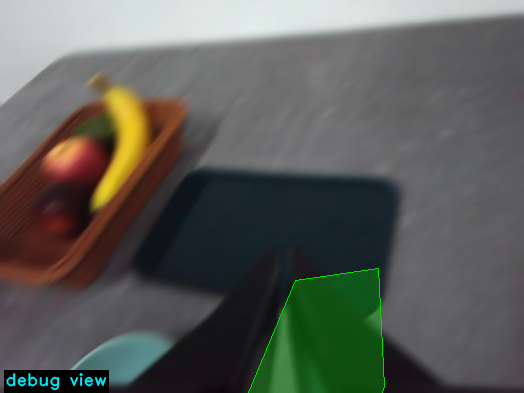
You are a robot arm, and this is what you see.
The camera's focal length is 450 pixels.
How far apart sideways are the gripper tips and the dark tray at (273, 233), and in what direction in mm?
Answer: left: 8
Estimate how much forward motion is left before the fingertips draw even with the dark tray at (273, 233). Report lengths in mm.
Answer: 305
